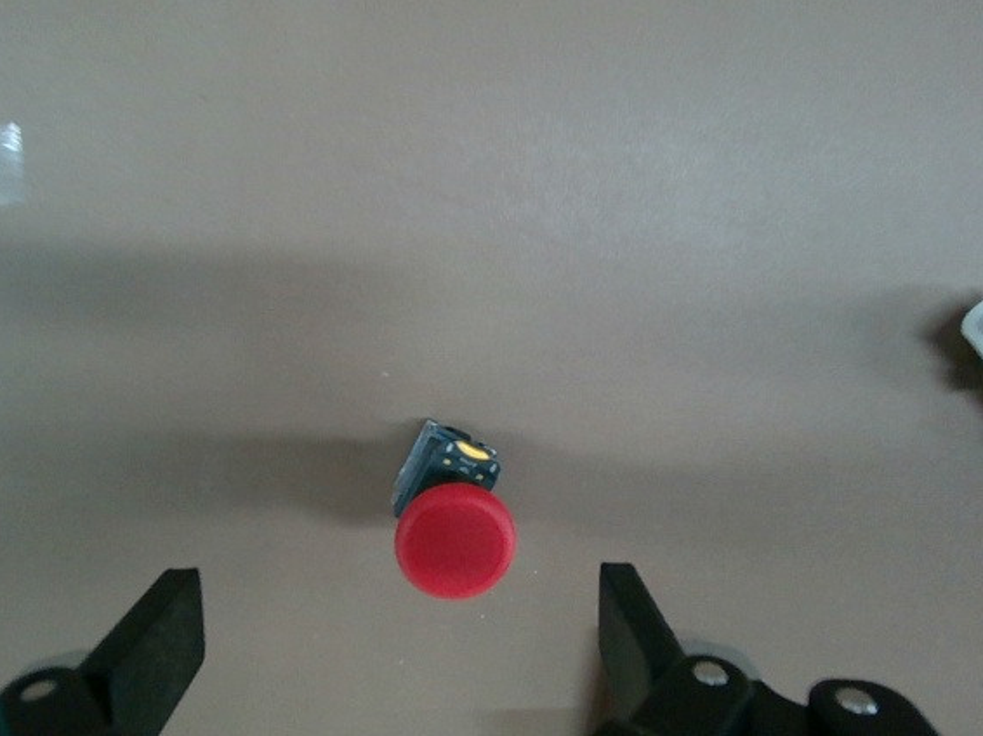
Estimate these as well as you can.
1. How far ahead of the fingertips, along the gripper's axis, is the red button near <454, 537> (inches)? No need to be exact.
Around 2in forward.
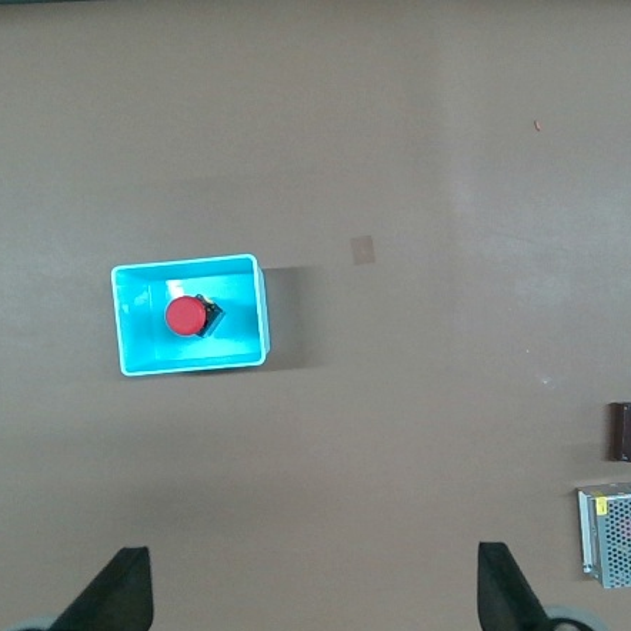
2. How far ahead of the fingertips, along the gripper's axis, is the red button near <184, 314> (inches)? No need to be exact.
Around 15in forward.
